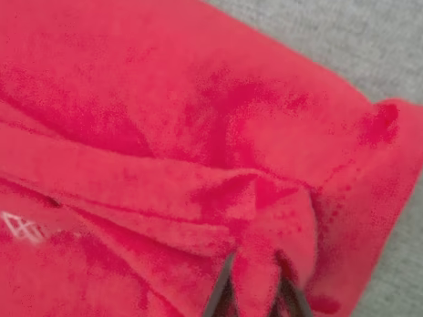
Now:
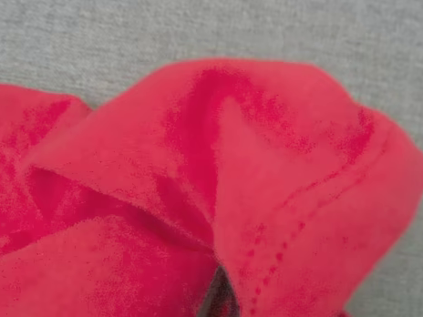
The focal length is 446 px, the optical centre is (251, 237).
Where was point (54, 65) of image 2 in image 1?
out of view
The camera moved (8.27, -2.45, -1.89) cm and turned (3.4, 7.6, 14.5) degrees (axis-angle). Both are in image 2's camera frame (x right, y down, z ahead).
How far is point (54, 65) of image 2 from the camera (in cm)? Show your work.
Match in image 1: out of view, so can't triangulate
Depth ≈ 15.1 cm
